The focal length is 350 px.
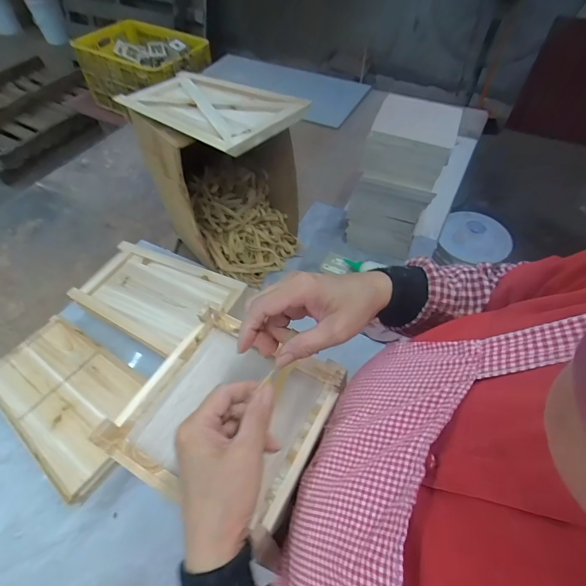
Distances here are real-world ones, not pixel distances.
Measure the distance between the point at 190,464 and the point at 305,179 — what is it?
1.240 meters

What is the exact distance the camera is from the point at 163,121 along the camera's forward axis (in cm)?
68.6

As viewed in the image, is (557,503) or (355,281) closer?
(557,503)

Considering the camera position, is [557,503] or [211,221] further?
[211,221]

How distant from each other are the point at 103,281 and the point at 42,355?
0.695ft

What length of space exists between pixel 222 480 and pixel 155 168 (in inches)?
30.11

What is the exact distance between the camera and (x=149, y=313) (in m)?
0.826

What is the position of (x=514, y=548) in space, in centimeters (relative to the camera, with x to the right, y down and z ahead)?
(9.6, 11.0, 15.2)

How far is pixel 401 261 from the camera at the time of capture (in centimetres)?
98.9

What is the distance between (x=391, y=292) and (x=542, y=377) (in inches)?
6.04

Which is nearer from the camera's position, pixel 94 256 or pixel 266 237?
pixel 266 237

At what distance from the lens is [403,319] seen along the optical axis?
362 mm

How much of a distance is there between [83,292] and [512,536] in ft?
3.037

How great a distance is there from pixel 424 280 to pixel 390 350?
8.7 cm

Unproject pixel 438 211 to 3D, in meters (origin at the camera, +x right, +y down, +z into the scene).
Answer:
(0.638, -0.358, 1.544)

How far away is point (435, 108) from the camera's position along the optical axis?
0.862 meters

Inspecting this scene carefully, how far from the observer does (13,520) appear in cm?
64.3

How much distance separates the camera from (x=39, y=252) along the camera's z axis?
106.6 cm

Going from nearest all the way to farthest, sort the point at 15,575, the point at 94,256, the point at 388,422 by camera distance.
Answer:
the point at 388,422 → the point at 15,575 → the point at 94,256

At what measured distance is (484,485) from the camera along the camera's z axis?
177 millimetres

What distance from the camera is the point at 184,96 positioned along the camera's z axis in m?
0.760

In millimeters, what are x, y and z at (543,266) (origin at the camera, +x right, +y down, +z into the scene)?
(231, -25, 325)

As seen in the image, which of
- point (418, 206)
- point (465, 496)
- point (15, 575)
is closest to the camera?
point (465, 496)
